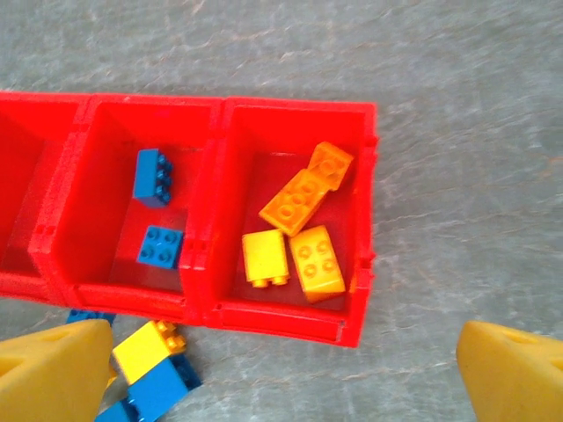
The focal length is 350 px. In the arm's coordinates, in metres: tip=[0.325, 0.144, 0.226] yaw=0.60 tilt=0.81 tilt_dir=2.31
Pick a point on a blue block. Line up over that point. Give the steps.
Blue block: at (153, 180)
Going straight down, the gripper lands at: (318, 333)
Error right in the picture ≈ -0.145 m
Error up in the picture ≈ 0.130 m
Picture right, in the arm's axes = (cos(yaw), sin(yaw)) = (cos(0.60), sin(0.60)) = (0.825, 0.565)
Picture up, in the arm's axes = (-sin(yaw), cos(yaw)) = (-0.565, 0.825)
Move = error right × picture right + error up × picture up = -0.145 × (0.825, 0.565) + 0.130 × (-0.565, 0.825) = (-0.193, 0.025) m
Target = tip + move = (0.325, 0.144) + (-0.193, 0.025) = (0.132, 0.169) m
Length of the move = √((-0.193)² + 0.025²) = 0.195 m
Lined up before the move (within 0.02 m)? 0.195 ≥ 0.02, so no
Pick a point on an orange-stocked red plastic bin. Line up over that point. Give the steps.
Orange-stocked red plastic bin: at (235, 149)
Going straight down, the gripper lands at: (318, 333)
Error right in the picture ≈ -0.062 m
Error up in the picture ≈ 0.142 m
Picture right, in the arm's axes = (cos(yaw), sin(yaw)) = (cos(0.60), sin(0.60)) = (0.825, 0.565)
Picture up, in the arm's axes = (-sin(yaw), cos(yaw)) = (-0.565, 0.825)
Move = error right × picture right + error up × picture up = -0.062 × (0.825, 0.565) + 0.142 × (-0.565, 0.825) = (-0.131, 0.082) m
Target = tip + move = (0.325, 0.144) + (-0.131, 0.082) = (0.194, 0.226) m
Length of the move = √((-0.131)² + 0.082²) = 0.155 m
Lined up before the move (within 0.02 m)? 0.155 ≥ 0.02, so no
